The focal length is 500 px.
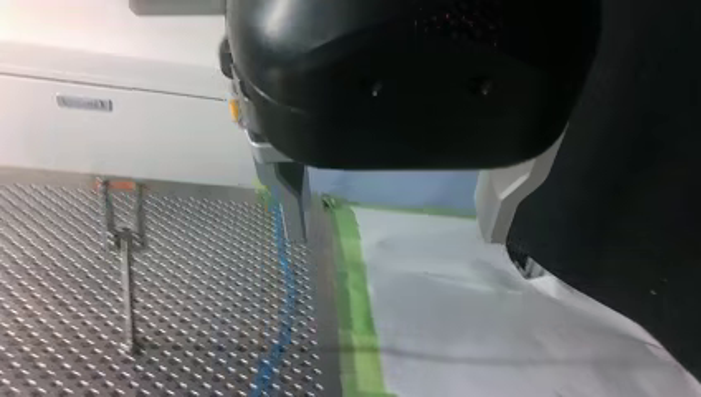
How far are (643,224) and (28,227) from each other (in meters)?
0.77

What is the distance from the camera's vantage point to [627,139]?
0.65 meters

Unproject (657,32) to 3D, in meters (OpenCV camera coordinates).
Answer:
(0.355, -0.215, 0.594)

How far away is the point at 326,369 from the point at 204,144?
35.31 inches

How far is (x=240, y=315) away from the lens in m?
0.54

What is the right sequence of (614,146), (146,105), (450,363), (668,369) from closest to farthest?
(450,363), (668,369), (614,146), (146,105)

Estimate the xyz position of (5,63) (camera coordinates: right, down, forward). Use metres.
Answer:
(-0.798, -0.343, 1.141)

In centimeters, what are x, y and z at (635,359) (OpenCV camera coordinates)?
(33.2, 17.3, 60.0)

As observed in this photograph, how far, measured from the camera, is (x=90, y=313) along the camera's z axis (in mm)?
505

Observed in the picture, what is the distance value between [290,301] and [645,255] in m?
0.45

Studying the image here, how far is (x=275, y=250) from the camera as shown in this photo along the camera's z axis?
67.2 centimetres

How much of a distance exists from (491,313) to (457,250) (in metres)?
0.16

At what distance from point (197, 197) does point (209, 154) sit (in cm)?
50.7

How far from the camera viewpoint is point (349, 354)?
0.51 meters

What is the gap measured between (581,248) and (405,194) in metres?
0.38

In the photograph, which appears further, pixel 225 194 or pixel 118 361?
pixel 225 194

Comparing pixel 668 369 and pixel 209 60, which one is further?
pixel 209 60

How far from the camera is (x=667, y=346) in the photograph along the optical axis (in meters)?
0.63

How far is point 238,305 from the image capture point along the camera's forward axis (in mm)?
553

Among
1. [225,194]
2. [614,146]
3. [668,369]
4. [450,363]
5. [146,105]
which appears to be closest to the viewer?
[450,363]

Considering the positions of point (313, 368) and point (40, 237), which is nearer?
point (313, 368)

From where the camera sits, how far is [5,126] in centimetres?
116.3

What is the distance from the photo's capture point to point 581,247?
722 mm
